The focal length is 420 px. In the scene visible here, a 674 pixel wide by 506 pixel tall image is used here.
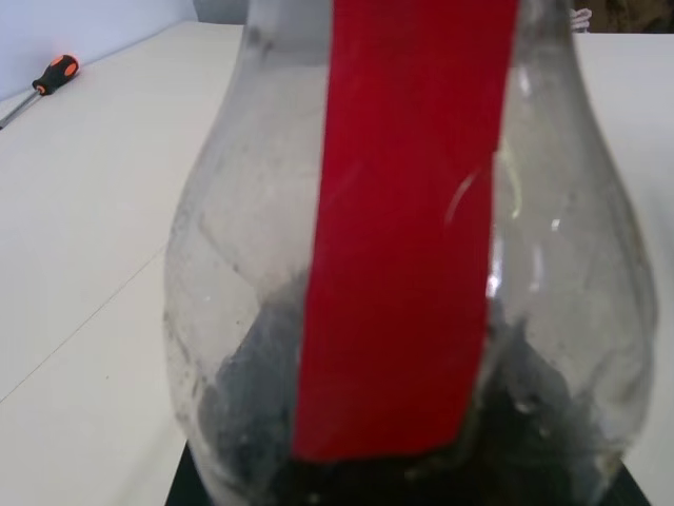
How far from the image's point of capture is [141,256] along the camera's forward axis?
290 millimetres

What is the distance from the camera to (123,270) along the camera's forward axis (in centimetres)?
28.2

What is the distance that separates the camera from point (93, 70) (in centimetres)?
63.5

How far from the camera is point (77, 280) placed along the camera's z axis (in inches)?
10.91

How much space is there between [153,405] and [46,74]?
1.894ft

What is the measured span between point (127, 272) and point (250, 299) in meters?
0.137

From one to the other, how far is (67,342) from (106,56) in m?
0.624

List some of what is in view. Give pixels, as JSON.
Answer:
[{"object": "bottle", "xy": [422, 263]}]

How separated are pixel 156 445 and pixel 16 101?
0.586 metres

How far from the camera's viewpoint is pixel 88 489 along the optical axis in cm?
18.0

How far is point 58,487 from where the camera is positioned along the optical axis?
182mm

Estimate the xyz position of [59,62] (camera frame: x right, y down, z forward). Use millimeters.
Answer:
(-393, -275, 581)

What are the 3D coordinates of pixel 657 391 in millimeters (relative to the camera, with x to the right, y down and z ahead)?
(129, 54, 164)

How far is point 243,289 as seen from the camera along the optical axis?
198mm

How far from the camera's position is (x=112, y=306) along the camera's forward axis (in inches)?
10.16
